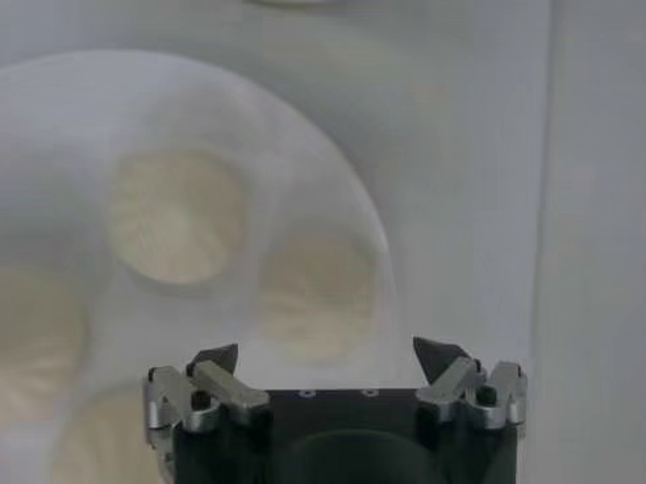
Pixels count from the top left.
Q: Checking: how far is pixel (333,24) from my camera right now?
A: roughly 33.4 cm
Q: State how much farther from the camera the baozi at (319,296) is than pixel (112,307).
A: roughly 5.5 cm
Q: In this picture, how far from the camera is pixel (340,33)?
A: roughly 33.6 cm
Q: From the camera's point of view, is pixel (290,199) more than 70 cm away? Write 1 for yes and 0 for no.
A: 0
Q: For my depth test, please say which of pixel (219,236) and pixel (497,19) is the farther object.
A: pixel (497,19)
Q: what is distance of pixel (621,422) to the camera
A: roughly 38.8 cm
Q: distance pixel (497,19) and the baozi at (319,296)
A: roughly 31.8 cm
